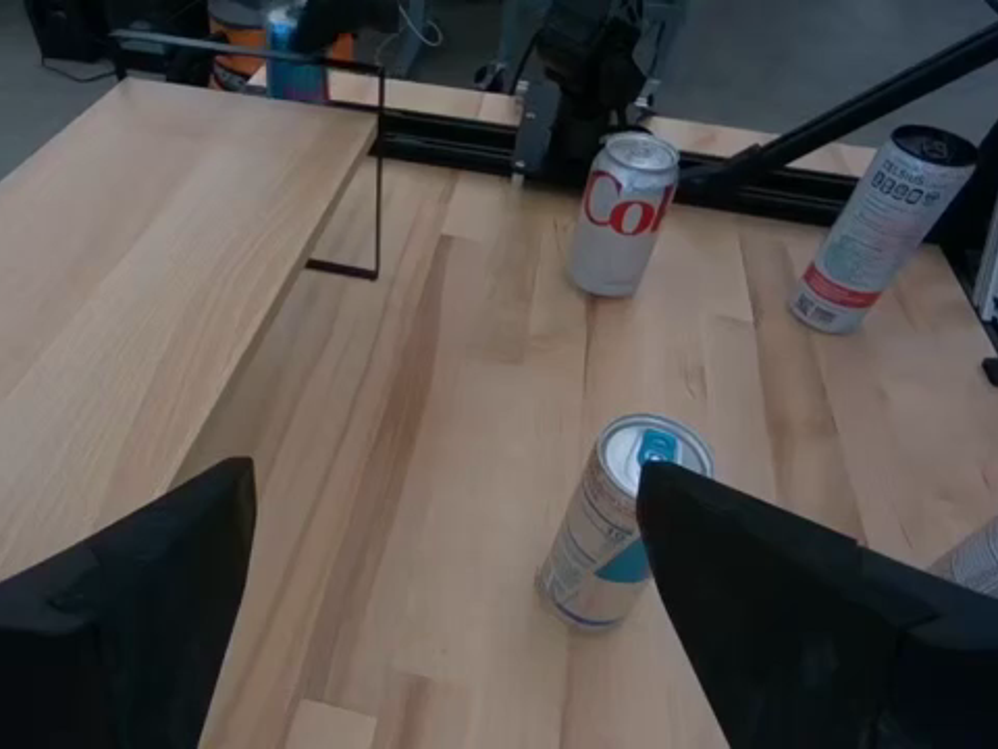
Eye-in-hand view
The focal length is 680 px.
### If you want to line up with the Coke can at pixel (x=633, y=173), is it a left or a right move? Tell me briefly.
Looks like right.

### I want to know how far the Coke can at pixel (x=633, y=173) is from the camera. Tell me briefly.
0.490 metres, roughly.

